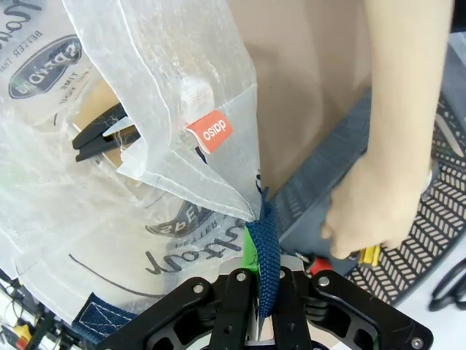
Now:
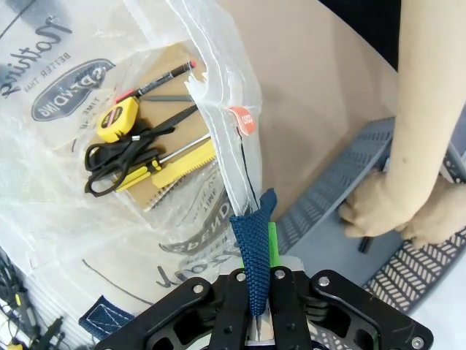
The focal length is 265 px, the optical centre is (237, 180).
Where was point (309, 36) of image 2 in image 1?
out of view
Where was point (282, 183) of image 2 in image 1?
[284, 149]
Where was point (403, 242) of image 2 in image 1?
hidden
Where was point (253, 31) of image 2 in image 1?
out of view
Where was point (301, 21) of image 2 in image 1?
out of view
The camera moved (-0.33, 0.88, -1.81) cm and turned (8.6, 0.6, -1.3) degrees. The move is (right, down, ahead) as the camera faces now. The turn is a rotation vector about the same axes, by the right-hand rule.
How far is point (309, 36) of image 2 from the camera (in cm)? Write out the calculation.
Same point in image 1: out of view, so can't triangulate
Depth by eye: about 34.1 cm
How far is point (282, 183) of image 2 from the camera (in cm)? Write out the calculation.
Same point in image 1: (284, 149)
Lens distortion: small
With the camera's turn undone = (284, 149) rotated by (-8.6, -0.6, 1.3) degrees = (281, 190)
Shift in y = 190 - 183 = 7 px, too small to triangulate
Depth by eye: about 36.7 cm
